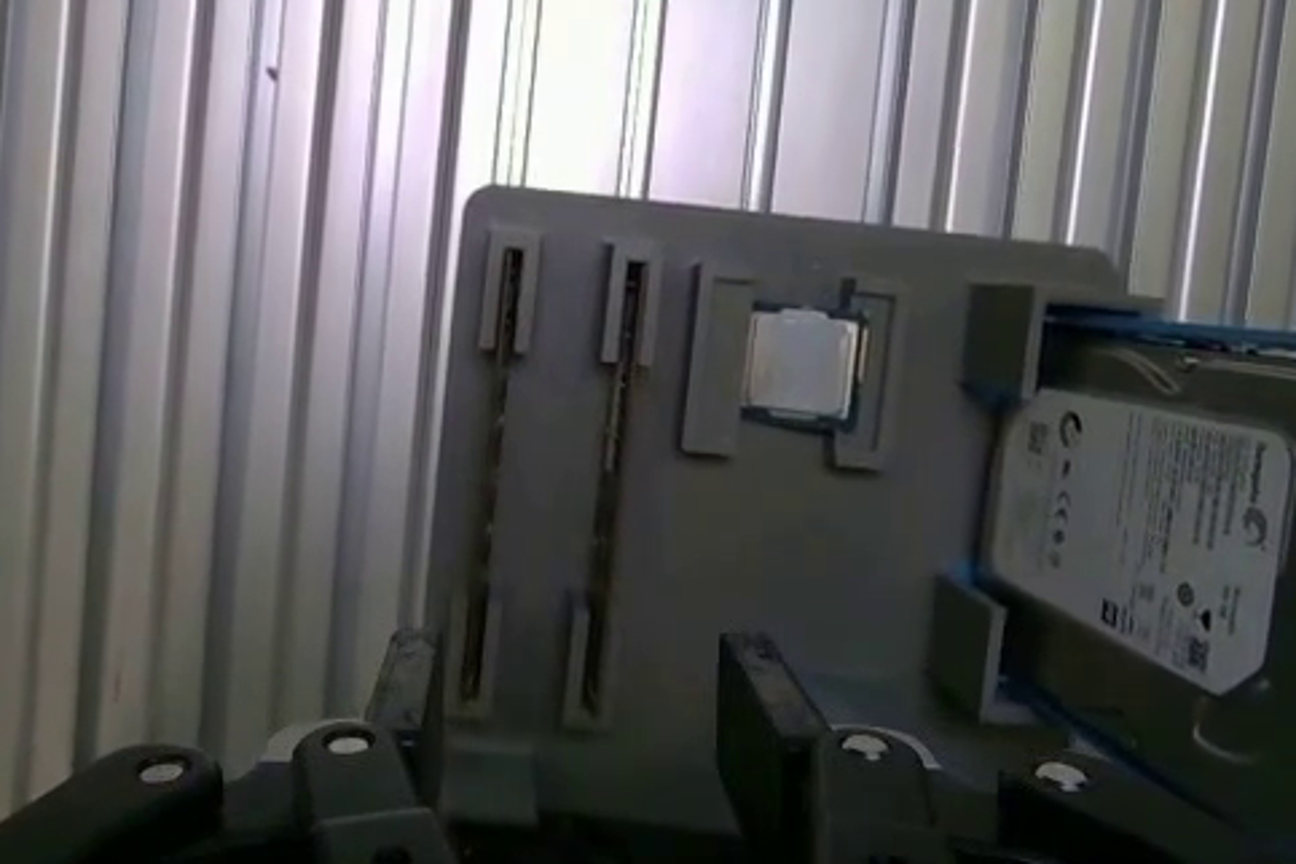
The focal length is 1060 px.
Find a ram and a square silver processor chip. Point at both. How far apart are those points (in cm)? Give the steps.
Ram: at (613, 478), depth: about 32.8 cm
Square silver processor chip: at (808, 366), depth: about 32.1 cm
Difference across the image: about 6.8 cm
Depth difference = 32.8 - 32.1 = 0.7 cm
Straight-line distance = sqrt(difference across the image^2 + depth difference^2) = sqrt(6.8^2 + 0.7^2) = 6.8 cm
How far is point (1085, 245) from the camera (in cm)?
33.5
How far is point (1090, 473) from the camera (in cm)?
27.7
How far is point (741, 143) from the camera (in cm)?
33.4
